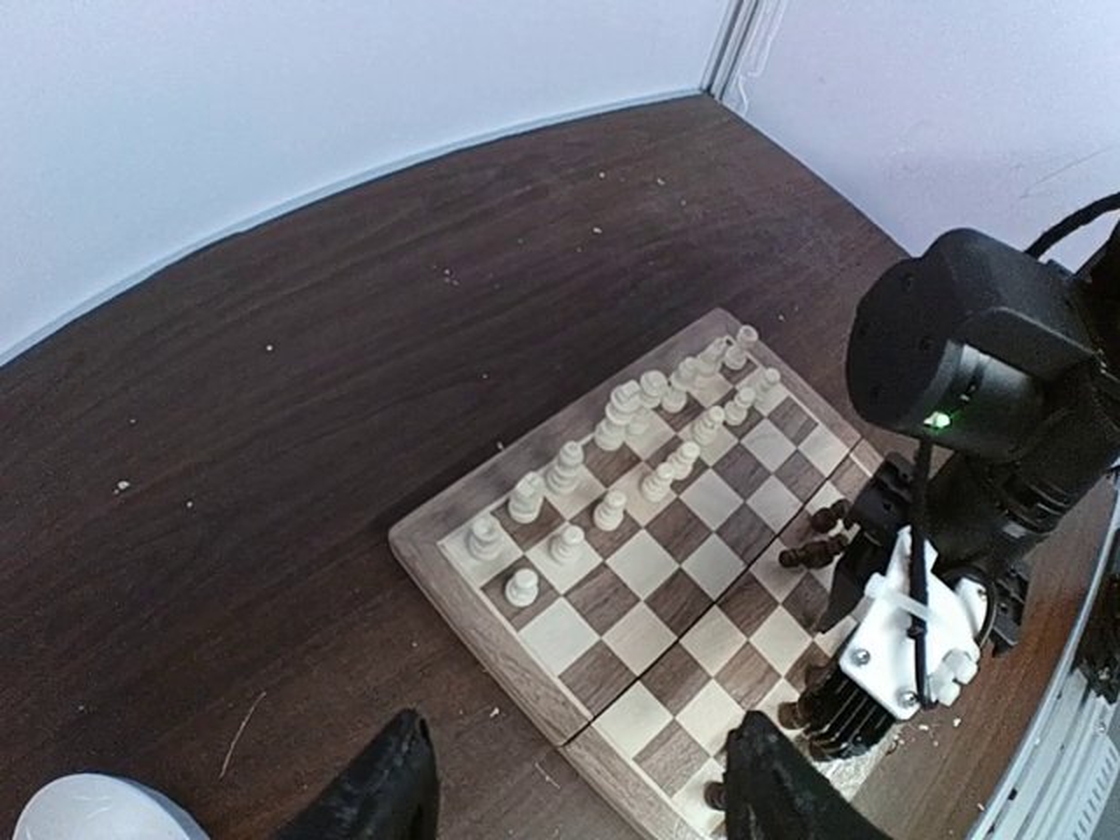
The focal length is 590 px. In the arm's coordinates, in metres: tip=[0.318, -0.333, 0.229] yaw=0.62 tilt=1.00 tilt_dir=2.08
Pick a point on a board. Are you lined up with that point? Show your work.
Board: pixel (674, 629)
Going straight down, the gripper lands at: (506, 762)
Error right in the image ~ 0.084 m
Error up in the image ~ 0.070 m
Image right, in the arm's axes = (cos(yaw), sin(yaw)) = (cos(0.62), sin(0.62)) = (0.814, 0.581)
Image up, in the arm's axes = (-sin(yaw), cos(yaw)) = (-0.581, 0.814)
Move = error right * image right + error up * image up = 0.084 * (0.814, 0.581) + 0.070 * (-0.581, 0.814) = (0.028, 0.106) m
Target = tip + move = (0.318, -0.333) + (0.028, 0.106) = (0.346, -0.227) m
Length of the move = sqrt(0.028**2 + 0.106**2) = 0.110 m
Lined up (within 0.02 m)? 0.110 >= 0.02, so no
